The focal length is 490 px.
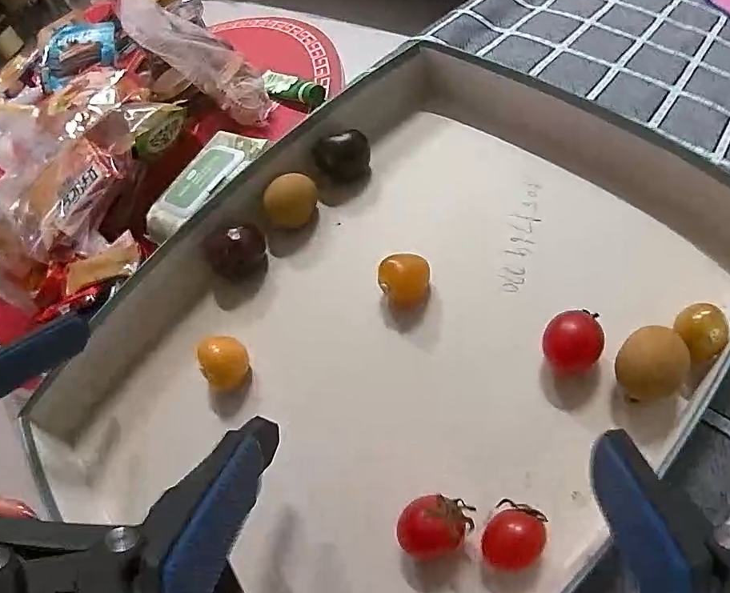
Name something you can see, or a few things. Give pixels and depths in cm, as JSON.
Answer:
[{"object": "tan fruit", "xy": [653, 362], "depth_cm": 14.0}, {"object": "red tomato", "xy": [572, 338], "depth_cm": 15.5}, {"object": "shallow white tray", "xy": [596, 240], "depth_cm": 18.9}]

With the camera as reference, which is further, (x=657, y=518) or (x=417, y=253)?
(x=417, y=253)

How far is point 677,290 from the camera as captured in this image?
16.8cm

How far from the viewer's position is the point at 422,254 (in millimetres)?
209

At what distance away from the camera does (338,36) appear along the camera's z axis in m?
1.392

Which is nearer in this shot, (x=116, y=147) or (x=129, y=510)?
(x=129, y=510)

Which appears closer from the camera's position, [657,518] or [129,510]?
[657,518]

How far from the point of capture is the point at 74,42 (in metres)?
0.643

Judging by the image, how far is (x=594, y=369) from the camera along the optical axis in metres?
0.164

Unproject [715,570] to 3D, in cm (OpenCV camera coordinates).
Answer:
(5.4, 4.4, 5.4)

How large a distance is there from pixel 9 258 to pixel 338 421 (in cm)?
58.4

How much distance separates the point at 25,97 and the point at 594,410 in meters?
0.936

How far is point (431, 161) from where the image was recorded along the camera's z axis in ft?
0.776

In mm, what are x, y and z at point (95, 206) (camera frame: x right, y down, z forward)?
(-308, -102, 494)

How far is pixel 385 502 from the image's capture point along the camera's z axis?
16.3 centimetres

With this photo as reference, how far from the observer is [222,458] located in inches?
4.78

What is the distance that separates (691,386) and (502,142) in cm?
14.7

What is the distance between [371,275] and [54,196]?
50.1 cm
